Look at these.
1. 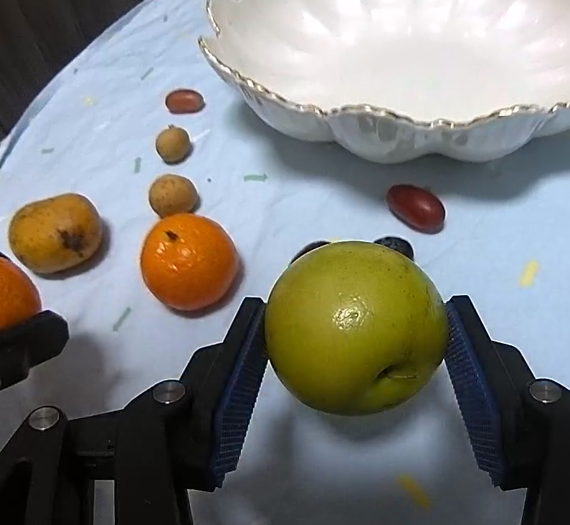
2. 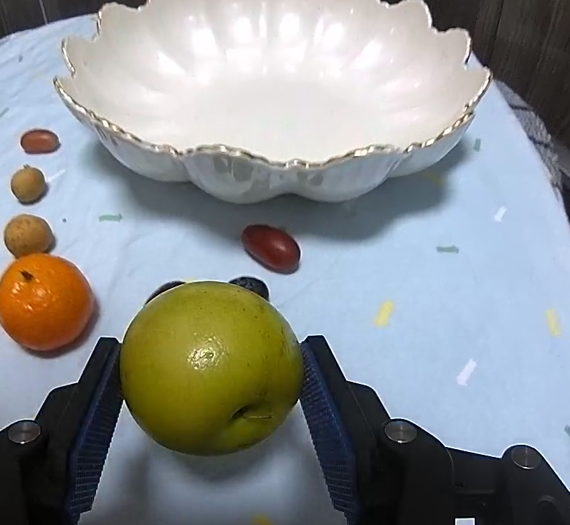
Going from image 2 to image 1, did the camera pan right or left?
left
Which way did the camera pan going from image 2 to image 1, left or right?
left
